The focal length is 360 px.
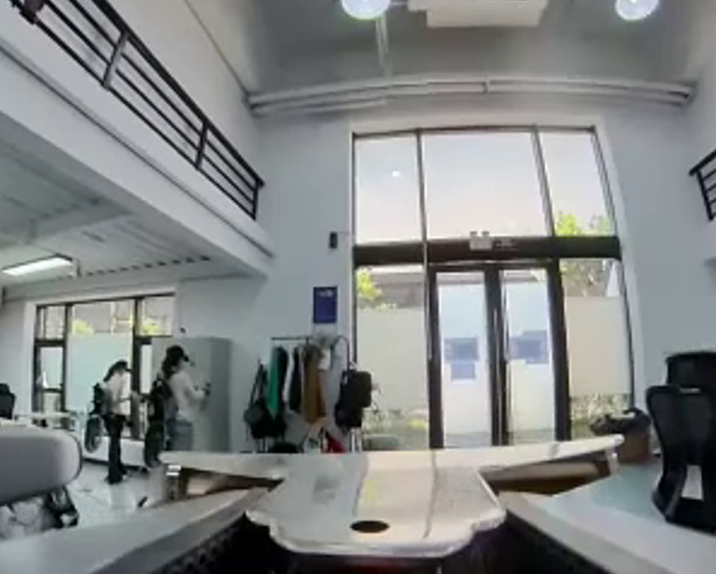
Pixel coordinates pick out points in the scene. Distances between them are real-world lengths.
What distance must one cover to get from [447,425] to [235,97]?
4791mm

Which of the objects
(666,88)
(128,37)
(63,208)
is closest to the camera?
(128,37)

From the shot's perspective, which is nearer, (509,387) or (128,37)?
(128,37)

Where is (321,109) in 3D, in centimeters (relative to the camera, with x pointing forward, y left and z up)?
(463.1, 49.9, 237.6)

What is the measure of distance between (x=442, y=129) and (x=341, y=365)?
3.47m

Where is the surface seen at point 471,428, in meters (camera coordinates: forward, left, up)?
(3.957, -1.332, -1.664)

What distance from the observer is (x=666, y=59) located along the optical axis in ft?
12.26

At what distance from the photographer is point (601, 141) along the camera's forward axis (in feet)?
13.79

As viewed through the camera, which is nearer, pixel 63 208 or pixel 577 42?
pixel 63 208

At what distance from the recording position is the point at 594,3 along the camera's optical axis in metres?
3.58

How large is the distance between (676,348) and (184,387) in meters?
5.48

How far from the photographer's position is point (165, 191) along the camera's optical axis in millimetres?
2623

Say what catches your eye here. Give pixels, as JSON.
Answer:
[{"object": "clip", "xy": [377, 498]}]

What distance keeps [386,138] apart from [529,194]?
6.803ft

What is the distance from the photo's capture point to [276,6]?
4059 millimetres

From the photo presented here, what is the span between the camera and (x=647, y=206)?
380.1 centimetres

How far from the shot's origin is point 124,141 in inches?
84.64

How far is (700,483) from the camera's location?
1077mm
